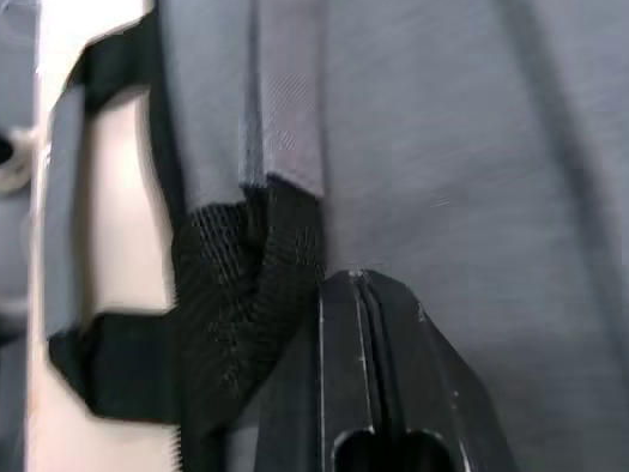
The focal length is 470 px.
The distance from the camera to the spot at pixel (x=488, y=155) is 10.0 cm.
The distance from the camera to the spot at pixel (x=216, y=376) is 9.3 cm.
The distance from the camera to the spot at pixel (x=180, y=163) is 14.1 cm.
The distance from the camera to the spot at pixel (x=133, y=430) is 14.1 cm.
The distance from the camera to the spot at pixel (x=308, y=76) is 12.0 cm.
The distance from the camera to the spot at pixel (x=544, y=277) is 8.9 cm.
